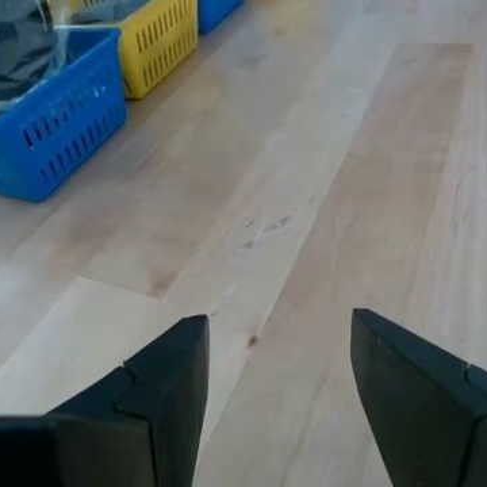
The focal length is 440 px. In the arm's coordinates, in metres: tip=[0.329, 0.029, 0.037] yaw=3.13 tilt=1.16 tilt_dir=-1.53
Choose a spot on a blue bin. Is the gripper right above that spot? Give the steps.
Blue bin: pixel (11, 156)
Where the gripper would land: (287, 412)
Gap right in the picture ≈ -0.130 m
Gap up in the picture ≈ 0.131 m
Picture right, in the arm's axes = (cos(yaw), sin(yaw)) = (cos(3.13), sin(3.13)) = (-1.000, 0.012)
Picture up, in the arm's axes = (-sin(yaw), cos(yaw)) = (-0.012, -1.000)
Move = gap right · picture right + gap up · picture up = -0.130 · (-1.000, 0.012) + 0.131 · (-0.012, -1.000) = (0.128, -0.133) m
Target = tip + move = (0.329, 0.029) + (0.128, -0.133) = (0.457, -0.104) m
Distance to move = √(0.128² + (-0.133)²) = 0.185 m
Lined up (within 0.02 m)? 0.185 ≥ 0.02, so no
